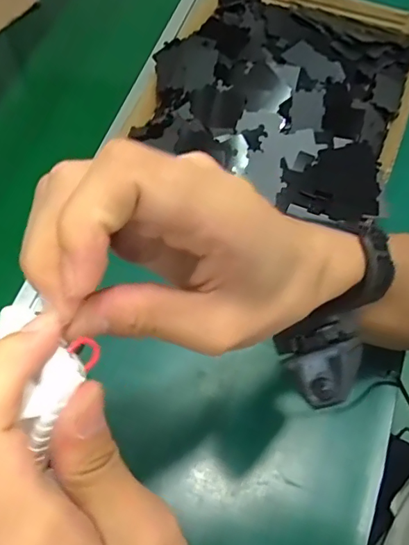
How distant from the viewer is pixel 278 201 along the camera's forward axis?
0.49 meters

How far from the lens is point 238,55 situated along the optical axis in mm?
533

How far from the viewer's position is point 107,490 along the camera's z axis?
0.480 ft

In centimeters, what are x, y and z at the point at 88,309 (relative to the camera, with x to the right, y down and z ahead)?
(-3.8, 1.2, 15.7)

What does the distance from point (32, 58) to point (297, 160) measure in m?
0.83

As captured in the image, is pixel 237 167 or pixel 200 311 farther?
pixel 237 167

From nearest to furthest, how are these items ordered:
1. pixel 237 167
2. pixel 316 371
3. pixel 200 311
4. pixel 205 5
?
1. pixel 200 311
2. pixel 316 371
3. pixel 237 167
4. pixel 205 5

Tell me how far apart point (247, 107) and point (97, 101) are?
759mm

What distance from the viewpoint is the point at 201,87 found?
0.52m

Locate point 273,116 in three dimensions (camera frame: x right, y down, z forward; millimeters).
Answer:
(66, -151, 511)

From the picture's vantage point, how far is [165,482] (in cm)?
36.8

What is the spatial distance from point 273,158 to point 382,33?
0.838 ft

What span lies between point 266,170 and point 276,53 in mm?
137

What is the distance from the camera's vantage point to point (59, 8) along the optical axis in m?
0.97

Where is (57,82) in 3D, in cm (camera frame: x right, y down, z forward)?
(-33.7, -42.8, 113.9)

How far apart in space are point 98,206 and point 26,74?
1.14 meters

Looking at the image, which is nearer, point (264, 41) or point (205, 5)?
point (264, 41)

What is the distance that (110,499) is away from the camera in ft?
0.47

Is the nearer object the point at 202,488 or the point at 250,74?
the point at 202,488

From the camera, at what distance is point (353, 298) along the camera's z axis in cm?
24.8

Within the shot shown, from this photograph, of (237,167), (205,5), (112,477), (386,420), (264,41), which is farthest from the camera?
(205,5)

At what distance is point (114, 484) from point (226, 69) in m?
0.47

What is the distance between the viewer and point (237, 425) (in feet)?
1.28
